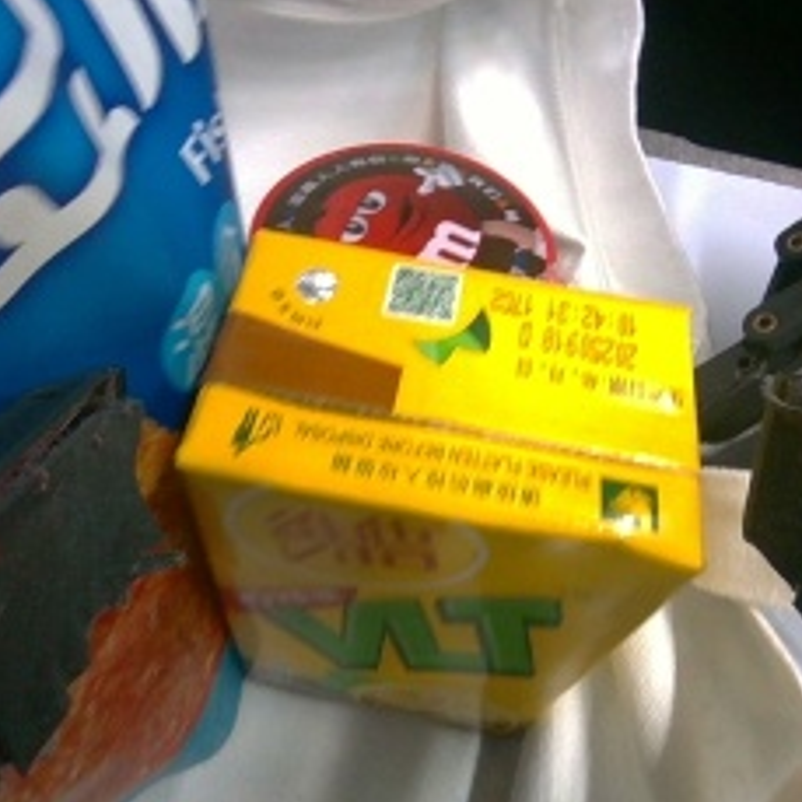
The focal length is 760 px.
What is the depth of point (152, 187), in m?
0.09
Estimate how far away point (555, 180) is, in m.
0.21
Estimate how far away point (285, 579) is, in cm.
11.5
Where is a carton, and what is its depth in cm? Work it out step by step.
Pixel: (439, 464)
Edge pixels: (182, 441), (698, 539)
Size in the image = sqrt((698 - 182)^2 + (539 - 441)^2) = 525 px
Physical size ≈ 6.2 cm
Depth = focal length * physical size / size in the image = 760 * 6.2 / 525 = 9.0 cm
